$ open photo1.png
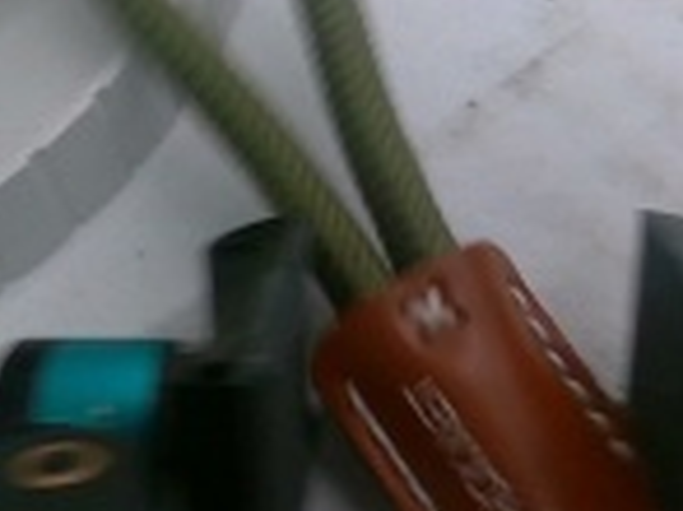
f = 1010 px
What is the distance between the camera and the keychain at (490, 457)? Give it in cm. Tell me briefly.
Somewhere near 9.5 centimetres.
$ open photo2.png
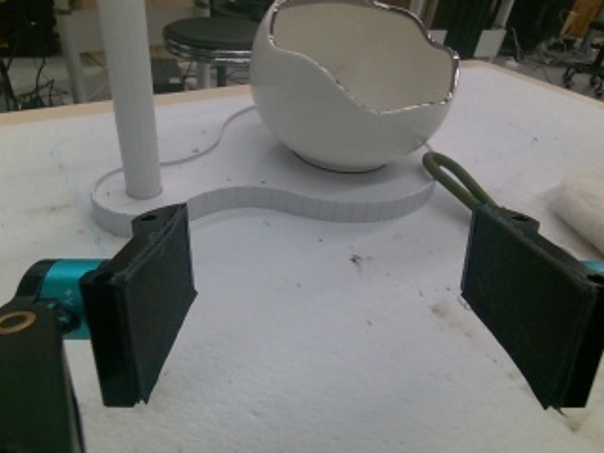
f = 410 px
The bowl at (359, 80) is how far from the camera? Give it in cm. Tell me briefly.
Estimated at 32.4 centimetres.
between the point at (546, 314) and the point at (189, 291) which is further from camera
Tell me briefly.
The point at (189, 291), by depth.
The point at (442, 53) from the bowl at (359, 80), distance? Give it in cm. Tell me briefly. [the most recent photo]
Around 6.6 centimetres.
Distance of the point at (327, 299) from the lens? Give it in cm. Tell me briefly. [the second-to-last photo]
10.6 centimetres, roughly.
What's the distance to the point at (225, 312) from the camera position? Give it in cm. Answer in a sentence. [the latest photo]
It's 19.3 centimetres away.
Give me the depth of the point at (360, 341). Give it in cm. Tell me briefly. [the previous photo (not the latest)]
Roughly 10.1 centimetres from the viewpoint.
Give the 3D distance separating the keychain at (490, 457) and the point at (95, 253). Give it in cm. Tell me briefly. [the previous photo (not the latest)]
Straight line: 5.5 centimetres.
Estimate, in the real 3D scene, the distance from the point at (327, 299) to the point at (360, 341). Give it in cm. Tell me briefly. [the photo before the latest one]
~0.7 centimetres
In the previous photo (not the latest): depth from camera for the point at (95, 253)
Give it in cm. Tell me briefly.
About 12.2 centimetres from the camera.
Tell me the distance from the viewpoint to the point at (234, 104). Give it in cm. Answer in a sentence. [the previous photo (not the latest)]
I'd estimate 11.0 centimetres.
